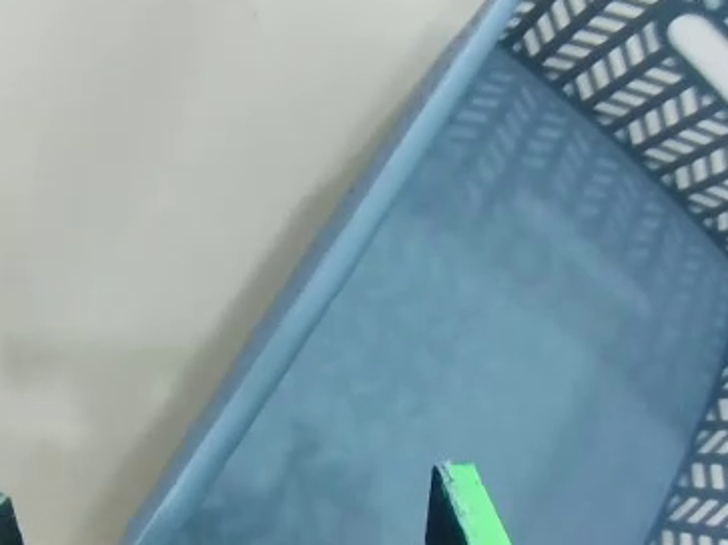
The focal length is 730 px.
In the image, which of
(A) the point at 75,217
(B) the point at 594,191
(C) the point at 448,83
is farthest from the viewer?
(B) the point at 594,191

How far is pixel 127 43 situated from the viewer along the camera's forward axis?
10.64 inches

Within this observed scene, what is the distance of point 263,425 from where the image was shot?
0.845 ft

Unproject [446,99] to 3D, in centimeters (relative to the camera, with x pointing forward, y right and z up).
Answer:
(16.6, 2.0, 4.0)

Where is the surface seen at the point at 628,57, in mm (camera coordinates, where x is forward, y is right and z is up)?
(289, 114, 91)

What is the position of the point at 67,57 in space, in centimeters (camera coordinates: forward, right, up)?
(26.1, -11.3, 8.6)

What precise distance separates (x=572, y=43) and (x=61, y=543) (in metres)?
0.285

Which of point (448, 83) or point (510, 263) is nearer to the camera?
point (448, 83)

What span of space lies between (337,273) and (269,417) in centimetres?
12.5

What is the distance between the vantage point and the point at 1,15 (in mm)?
255

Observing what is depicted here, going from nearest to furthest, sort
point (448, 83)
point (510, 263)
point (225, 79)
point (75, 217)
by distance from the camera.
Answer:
point (448, 83) → point (75, 217) → point (225, 79) → point (510, 263)

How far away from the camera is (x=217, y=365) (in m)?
0.261

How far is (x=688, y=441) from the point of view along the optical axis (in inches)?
12.69

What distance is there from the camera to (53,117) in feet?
0.838

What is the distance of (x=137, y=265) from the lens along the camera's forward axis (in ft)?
0.843

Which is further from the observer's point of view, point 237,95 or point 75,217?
point 237,95

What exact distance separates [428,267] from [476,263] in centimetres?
2.2

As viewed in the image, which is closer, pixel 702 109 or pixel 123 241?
pixel 123 241

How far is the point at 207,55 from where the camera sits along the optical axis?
11.05 inches

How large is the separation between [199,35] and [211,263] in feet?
0.312

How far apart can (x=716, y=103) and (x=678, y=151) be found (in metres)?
0.038

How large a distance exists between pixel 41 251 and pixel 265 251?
84 millimetres

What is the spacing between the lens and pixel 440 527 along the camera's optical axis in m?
0.127
